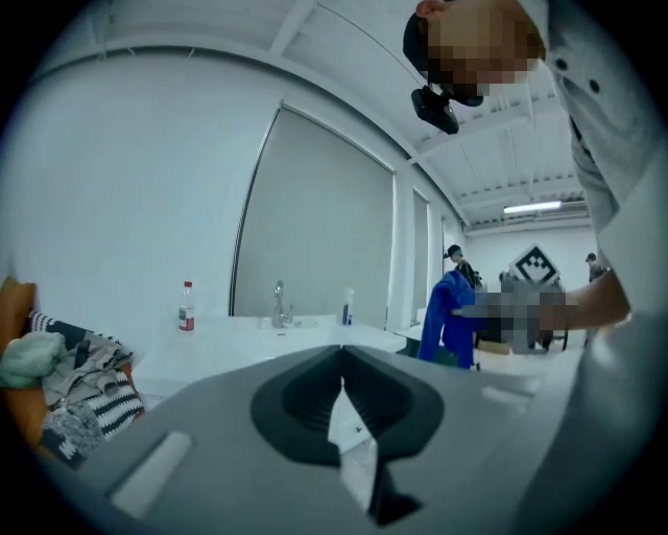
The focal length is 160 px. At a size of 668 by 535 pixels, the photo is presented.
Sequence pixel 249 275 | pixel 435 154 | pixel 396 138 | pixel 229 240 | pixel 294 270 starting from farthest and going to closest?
1. pixel 435 154
2. pixel 396 138
3. pixel 294 270
4. pixel 249 275
5. pixel 229 240

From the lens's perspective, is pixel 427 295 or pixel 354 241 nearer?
pixel 354 241

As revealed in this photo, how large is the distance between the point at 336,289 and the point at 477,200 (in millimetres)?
3244

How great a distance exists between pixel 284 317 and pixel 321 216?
0.806 meters

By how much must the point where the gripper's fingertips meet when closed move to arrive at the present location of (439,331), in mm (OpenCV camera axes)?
(177, 62, 130)

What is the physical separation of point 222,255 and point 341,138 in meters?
1.559

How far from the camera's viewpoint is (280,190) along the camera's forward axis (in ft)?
3.356

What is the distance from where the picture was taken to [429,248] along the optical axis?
2.332m

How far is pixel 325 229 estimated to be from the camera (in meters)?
1.229

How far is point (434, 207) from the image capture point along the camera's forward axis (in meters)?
2.380

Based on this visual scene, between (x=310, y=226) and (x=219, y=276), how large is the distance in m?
0.708

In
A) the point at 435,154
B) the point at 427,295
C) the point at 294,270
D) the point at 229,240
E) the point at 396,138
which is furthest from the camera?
the point at 427,295

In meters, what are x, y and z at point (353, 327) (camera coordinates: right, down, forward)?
(0.101, 0.363, 0.909)

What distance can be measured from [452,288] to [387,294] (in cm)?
154.3

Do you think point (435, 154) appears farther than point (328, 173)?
Yes

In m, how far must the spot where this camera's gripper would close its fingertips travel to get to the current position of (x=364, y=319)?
1.467

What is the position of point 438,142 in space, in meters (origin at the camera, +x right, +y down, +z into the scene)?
(1.224, -1.494, 1.388)

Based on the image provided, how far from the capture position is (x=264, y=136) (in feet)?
2.865

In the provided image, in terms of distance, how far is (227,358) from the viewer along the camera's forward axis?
37.8 centimetres

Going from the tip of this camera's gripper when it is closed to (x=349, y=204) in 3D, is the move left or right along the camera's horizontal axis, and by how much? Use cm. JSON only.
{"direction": "right", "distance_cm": 10.8}

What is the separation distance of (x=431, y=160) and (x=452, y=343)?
2.606 meters

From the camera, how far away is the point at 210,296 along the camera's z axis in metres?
0.664

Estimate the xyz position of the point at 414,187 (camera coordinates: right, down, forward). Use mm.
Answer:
(1195, -1218, 2106)

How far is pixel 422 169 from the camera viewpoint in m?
2.007

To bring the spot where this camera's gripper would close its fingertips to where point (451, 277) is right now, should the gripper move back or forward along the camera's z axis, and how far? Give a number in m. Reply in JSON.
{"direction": "forward", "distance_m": 0.127}

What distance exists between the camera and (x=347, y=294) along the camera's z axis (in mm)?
986
